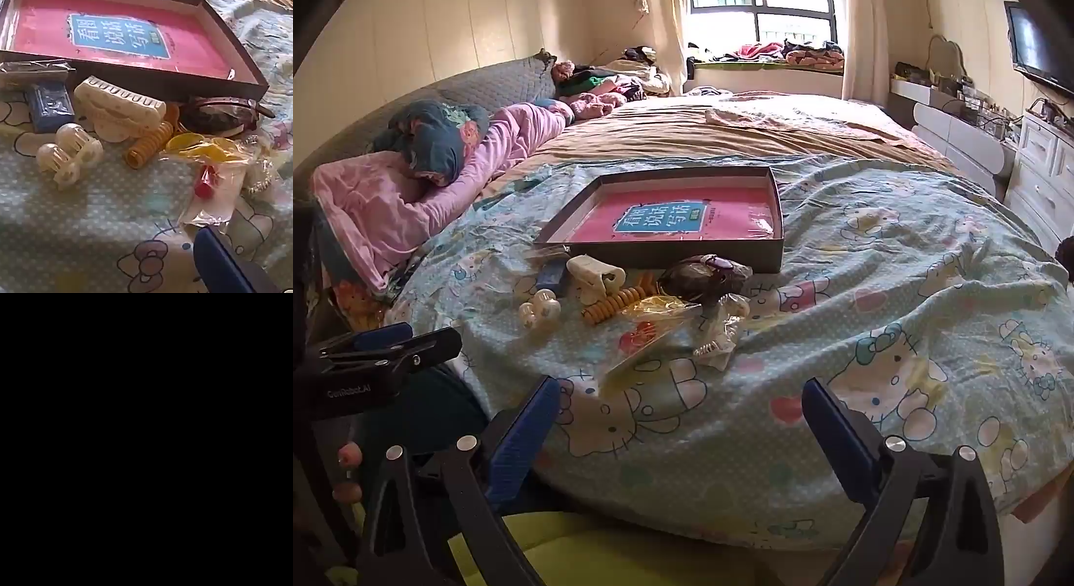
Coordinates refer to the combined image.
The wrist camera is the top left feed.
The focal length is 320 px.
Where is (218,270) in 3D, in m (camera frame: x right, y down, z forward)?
(0.026, 0.040, 0.097)

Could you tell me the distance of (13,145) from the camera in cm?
23.0

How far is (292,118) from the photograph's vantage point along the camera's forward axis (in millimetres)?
390

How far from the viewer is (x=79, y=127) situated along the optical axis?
0.745 feet

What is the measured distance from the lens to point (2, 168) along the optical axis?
21.8cm

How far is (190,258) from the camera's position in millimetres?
224

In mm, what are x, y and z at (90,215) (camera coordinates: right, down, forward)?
(-38, 48, 215)

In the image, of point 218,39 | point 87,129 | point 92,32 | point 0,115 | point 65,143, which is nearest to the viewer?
point 65,143

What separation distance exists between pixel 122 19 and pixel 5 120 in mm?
251

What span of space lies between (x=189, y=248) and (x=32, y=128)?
0.514ft

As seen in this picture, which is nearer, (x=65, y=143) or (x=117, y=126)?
(x=65, y=143)

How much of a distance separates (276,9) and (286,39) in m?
0.196

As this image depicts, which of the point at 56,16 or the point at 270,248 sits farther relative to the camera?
the point at 56,16

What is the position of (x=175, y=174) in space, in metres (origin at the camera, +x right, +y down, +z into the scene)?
(0.025, 0.024, 0.271)

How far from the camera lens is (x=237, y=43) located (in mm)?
417

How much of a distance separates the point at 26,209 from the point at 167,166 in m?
0.125

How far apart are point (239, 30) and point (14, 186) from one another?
45.8 cm

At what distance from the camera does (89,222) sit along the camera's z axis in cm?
21.1

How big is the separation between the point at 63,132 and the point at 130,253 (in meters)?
0.098

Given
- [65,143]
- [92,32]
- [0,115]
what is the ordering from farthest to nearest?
1. [92,32]
2. [0,115]
3. [65,143]

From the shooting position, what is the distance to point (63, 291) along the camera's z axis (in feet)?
0.648

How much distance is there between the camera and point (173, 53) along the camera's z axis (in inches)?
15.78

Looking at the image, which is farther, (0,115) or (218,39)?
(218,39)
